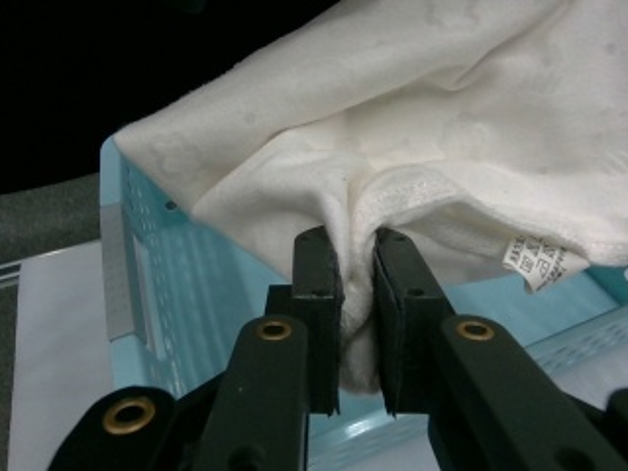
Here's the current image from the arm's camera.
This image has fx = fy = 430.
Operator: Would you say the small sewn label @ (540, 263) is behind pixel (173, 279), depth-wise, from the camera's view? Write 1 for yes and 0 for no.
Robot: 0
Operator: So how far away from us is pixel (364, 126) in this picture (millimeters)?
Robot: about 130 millimeters
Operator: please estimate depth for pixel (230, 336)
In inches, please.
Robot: about 10.0 inches
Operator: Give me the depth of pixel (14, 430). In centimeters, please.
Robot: about 21.9 centimeters
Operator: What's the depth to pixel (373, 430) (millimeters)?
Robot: about 155 millimeters
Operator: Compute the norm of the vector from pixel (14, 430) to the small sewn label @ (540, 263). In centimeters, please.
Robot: about 25.8 centimeters
